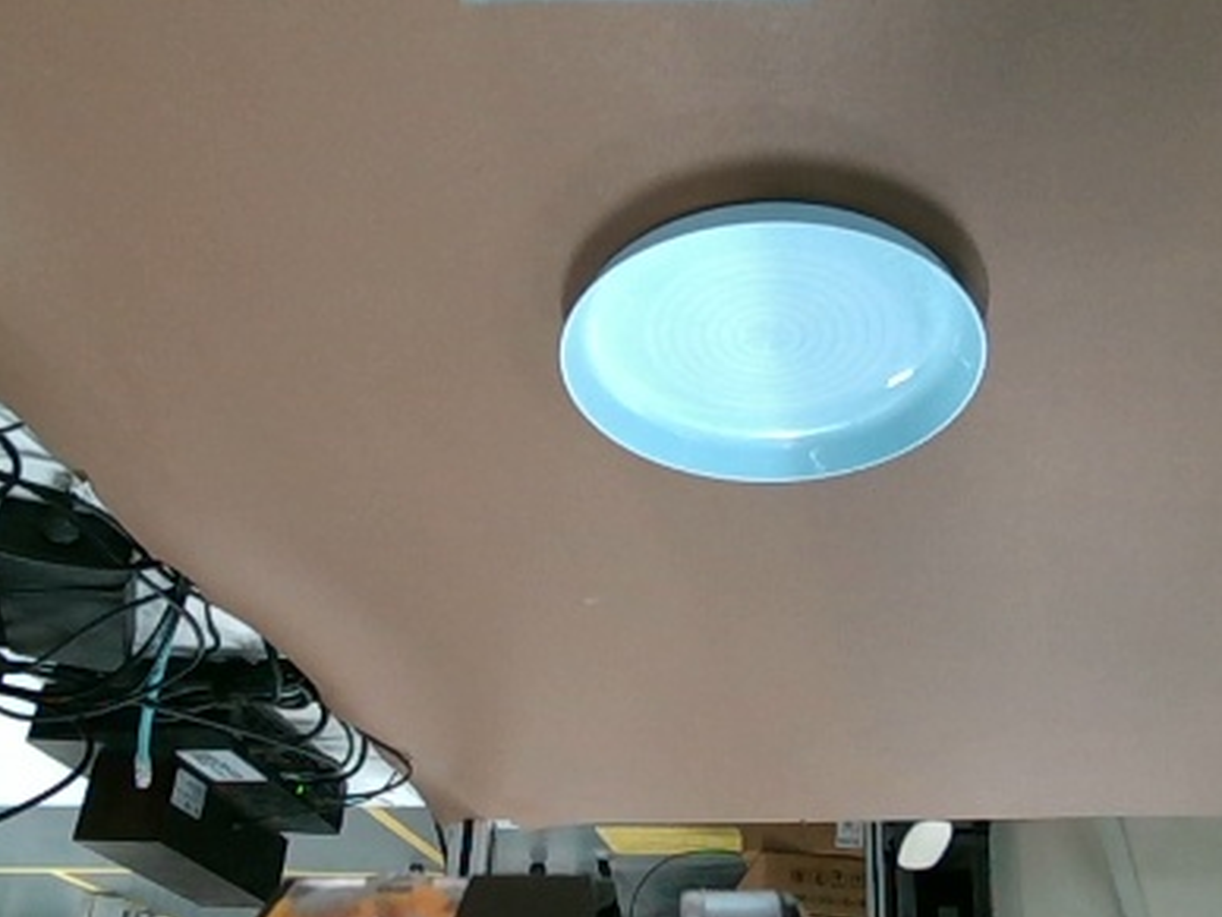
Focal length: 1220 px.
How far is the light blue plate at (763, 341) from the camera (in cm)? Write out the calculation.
Actual span ~ 18.3 cm
Edge pixels: (565, 341), (984, 341)
Span in pixels = 984 - 565 = 419 px
Distance from the camera = focal length * actual span / span in pixels = 1220 * 18.3 / 419 = 53.3 cm
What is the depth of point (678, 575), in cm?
76.3
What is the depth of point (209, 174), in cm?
49.1
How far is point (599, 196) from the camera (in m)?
0.49
